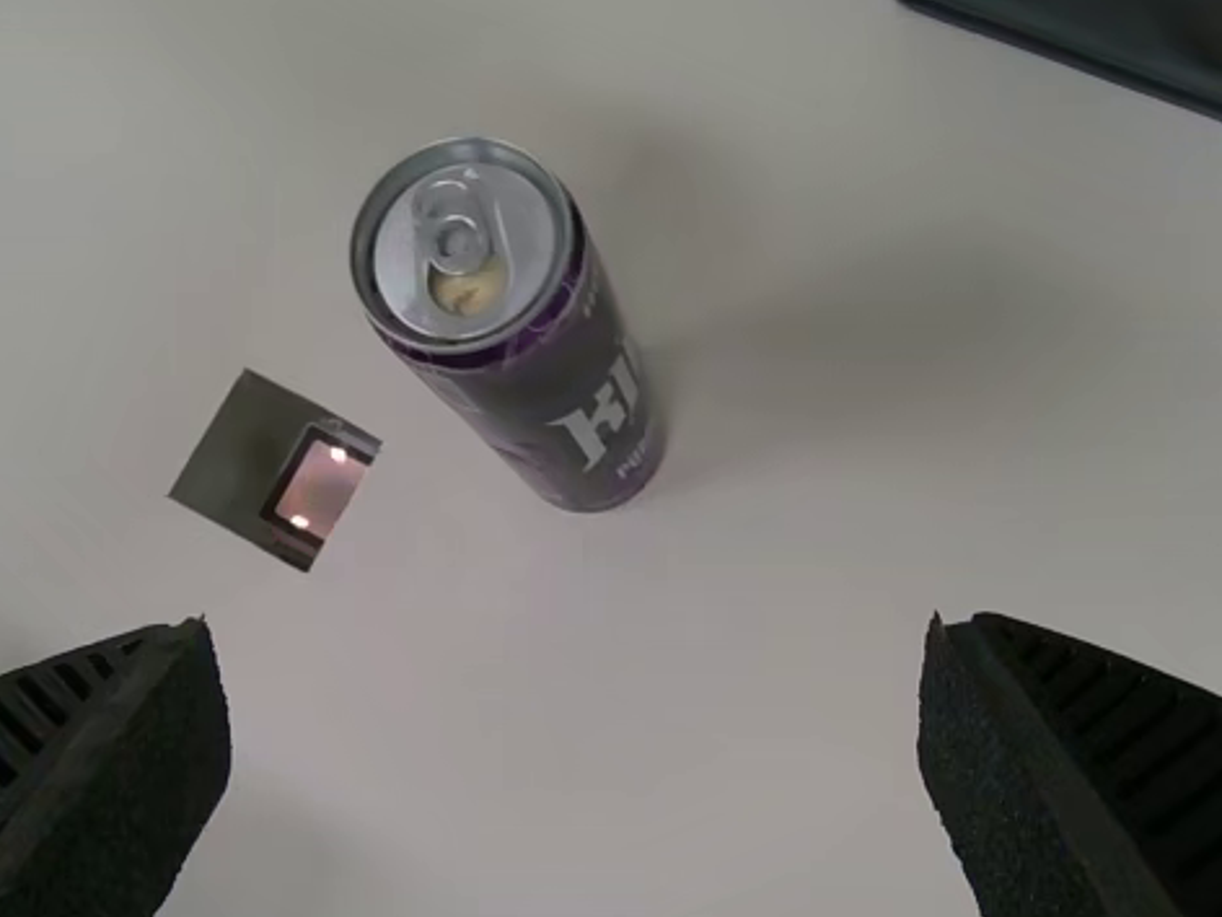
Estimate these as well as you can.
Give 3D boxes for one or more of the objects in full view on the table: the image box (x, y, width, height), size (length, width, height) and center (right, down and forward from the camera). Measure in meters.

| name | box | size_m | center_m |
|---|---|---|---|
| purple beverage can | [350, 137, 315, 376] | [0.058, 0.052, 0.153] | [-0.019, -0.024, 0.312] |

